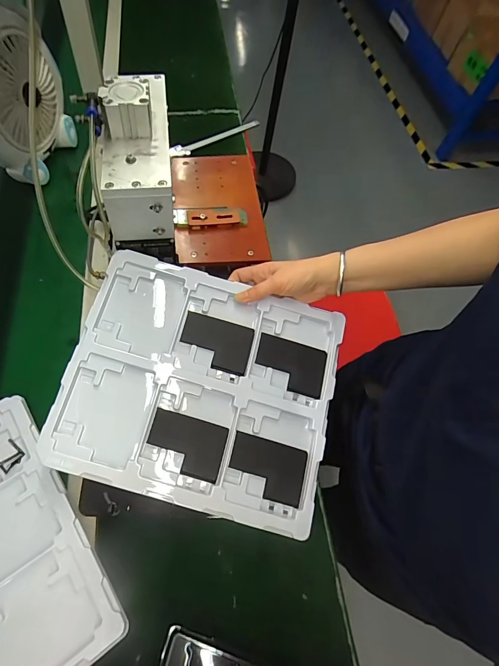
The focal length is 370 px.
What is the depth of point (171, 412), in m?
0.441
